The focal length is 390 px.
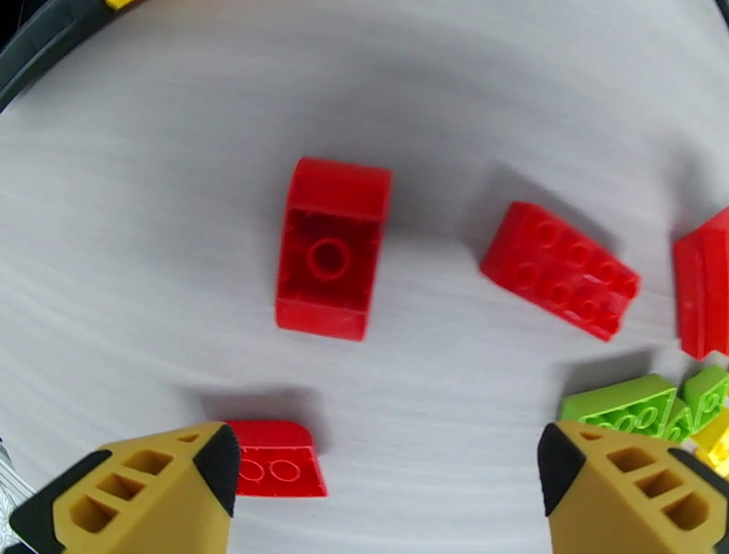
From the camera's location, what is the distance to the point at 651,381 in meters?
0.154

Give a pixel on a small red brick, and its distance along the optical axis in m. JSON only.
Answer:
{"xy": [278, 469], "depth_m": 0.139}

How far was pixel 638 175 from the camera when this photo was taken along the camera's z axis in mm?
140

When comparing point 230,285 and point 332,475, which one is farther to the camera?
point 332,475

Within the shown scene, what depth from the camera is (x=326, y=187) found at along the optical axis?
114 millimetres

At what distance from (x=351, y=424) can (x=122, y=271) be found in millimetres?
121

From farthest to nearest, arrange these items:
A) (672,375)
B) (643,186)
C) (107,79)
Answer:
(672,375) > (643,186) > (107,79)

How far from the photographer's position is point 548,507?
80 millimetres

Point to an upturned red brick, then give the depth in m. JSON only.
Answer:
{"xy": [331, 261], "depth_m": 0.120}

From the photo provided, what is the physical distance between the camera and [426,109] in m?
0.132

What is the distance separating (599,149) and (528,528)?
21.6 cm

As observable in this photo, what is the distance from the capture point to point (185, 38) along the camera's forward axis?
0.394 ft

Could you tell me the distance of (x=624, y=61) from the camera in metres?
0.129

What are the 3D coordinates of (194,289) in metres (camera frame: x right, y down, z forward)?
(-0.072, 0.006, 0.142)

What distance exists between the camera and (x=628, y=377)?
162mm

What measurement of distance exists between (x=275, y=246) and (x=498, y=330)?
0.095 metres

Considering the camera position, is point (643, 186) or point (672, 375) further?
point (672, 375)

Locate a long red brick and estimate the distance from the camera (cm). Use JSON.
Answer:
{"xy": [557, 271], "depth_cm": 12.5}

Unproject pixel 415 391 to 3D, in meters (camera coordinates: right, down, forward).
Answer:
(0.018, 0.049, 0.155)

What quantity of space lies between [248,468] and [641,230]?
8.13 inches
